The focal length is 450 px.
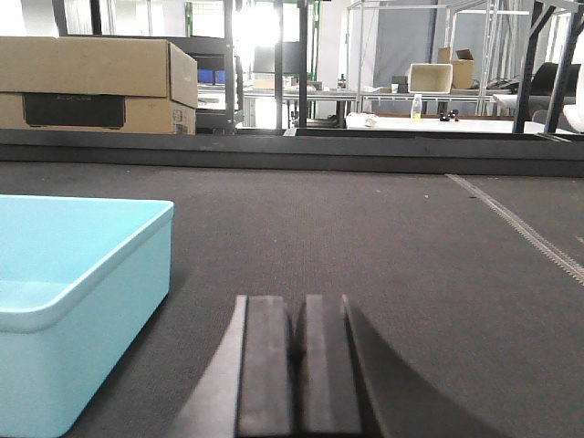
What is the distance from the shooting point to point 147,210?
0.471 metres

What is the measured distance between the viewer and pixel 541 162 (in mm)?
1039

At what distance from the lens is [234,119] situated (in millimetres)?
1884

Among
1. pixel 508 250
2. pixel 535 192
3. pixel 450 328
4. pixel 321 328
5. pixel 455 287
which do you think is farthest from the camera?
pixel 535 192

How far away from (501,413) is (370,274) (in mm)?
234

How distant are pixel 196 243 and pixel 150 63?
0.624m

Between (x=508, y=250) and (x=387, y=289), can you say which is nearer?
(x=387, y=289)

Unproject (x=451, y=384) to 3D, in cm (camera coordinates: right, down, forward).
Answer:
(12.4, 13.8, 35.4)

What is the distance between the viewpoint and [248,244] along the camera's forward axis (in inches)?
24.82

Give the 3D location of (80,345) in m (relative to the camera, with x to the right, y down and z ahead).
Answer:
(-0.140, 0.093, 0.306)

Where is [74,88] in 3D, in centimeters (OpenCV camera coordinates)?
(-51.3, -27.8, 108.9)

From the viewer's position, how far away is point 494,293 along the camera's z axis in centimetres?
49.9

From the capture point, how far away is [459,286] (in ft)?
1.689

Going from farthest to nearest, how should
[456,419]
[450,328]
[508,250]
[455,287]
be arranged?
1. [508,250]
2. [455,287]
3. [450,328]
4. [456,419]

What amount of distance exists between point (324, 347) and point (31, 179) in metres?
1.031

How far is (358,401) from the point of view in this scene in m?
0.083

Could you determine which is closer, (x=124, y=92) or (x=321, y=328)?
(x=321, y=328)

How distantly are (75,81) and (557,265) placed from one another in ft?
3.453

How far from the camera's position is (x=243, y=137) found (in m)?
1.080

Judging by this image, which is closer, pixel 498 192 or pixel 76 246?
pixel 76 246

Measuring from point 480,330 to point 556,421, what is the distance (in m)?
0.113

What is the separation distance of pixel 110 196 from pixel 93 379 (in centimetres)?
56.7

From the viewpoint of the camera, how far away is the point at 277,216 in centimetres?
74.9
